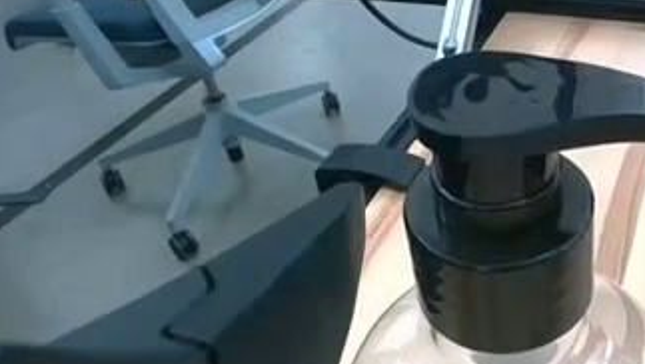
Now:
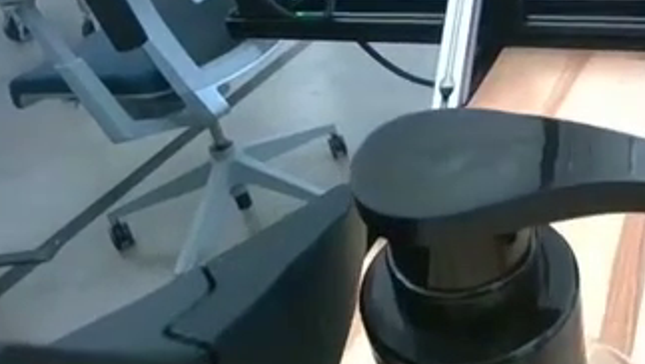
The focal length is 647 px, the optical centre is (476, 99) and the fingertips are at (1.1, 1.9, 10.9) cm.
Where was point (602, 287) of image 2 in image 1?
[600, 226]
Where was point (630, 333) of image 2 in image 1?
[619, 270]
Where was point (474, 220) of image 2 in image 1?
[508, 143]
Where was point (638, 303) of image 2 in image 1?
[628, 244]
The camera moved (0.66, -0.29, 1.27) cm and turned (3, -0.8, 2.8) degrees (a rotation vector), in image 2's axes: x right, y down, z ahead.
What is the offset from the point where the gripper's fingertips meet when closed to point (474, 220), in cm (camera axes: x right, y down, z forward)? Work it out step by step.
In image 1: (508, 143)
Lens distortion: small
Without the rotation = (508, 143) rotated by (-3, 0.8, -2.8) degrees = (520, 175)
Shift in x = 520 − 474 = 46 px
Pixels from centre = 520 − 476 = 44 px
Depth = (focal length × move right − pixels from centre × move ahead) ÷ shift = (647 × 0.66 − 44 × 1.27) ÷ 46 = (427.02 − 55.88) ÷ 46 = 371.14 ÷ 46 = 8.1 cm
Right of the camera = (x − centre x) × depth ÷ focal length = (474 − 476) × 8.1 ÷ 647 = 0.0 cm
Down from the camera = (y − centre y) × depth ÷ focal length = (220 − 99) × 8.1 ÷ 647 = 1.5 cm
Offset = (right, down, depth) − fingertips = (0.0, 1.5, 8.1) − (1.1, 1.9, 10.9) = (-1.1, -0.4, -2.8) cm
Between the fingers? maybe
